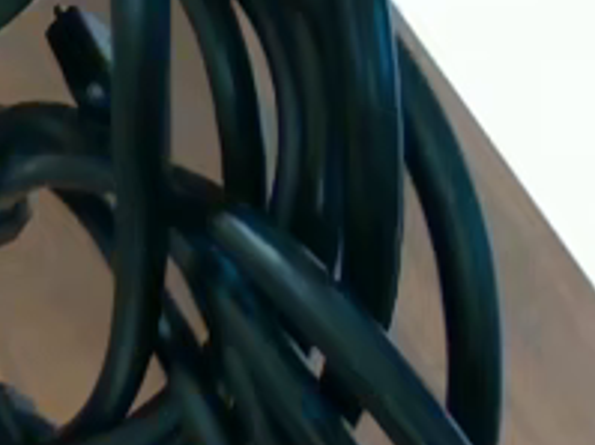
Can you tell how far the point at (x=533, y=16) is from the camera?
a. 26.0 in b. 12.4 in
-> a
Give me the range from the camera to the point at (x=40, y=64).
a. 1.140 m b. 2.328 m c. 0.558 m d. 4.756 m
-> c
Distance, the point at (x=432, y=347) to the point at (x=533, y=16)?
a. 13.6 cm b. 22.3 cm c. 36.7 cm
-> b
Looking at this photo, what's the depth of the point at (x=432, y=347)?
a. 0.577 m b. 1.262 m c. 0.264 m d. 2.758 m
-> a
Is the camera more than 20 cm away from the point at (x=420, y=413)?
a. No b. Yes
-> a
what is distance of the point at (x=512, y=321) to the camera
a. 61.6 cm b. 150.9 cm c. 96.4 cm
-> a
